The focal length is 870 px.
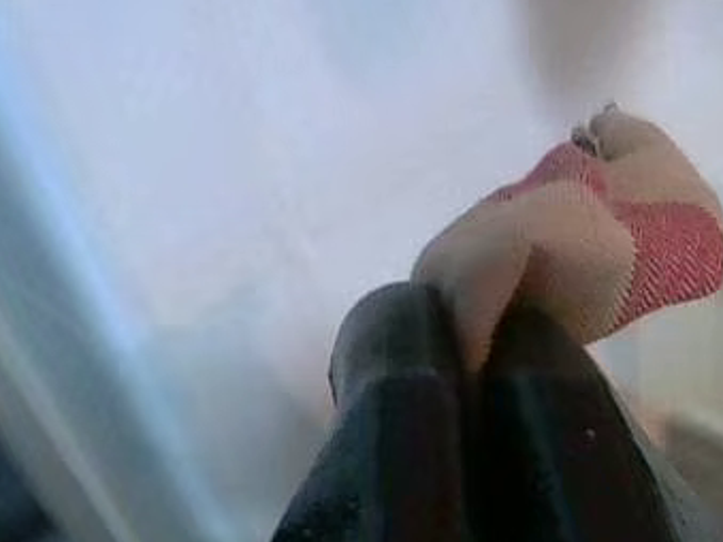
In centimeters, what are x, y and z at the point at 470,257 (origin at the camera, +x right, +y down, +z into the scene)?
(1.1, -0.1, 8.5)

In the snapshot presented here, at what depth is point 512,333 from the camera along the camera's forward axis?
78 millimetres

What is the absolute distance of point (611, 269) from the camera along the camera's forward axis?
86 mm

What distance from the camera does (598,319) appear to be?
0.086 metres

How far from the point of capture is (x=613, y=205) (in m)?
0.094

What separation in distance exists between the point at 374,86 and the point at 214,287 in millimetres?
89

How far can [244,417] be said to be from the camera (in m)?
0.304

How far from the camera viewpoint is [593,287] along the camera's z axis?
8.6 cm

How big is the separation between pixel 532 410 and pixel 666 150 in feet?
0.178

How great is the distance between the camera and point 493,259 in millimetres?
83

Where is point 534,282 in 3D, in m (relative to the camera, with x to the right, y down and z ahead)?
(0.017, 0.001, 0.084)

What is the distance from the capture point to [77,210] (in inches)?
9.65

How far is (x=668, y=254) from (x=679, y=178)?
0.042 ft

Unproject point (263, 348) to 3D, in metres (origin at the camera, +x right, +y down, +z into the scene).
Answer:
(-0.034, 0.027, 0.300)

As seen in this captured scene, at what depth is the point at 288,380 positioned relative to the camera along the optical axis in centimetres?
31.1

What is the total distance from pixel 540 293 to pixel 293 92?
206 millimetres
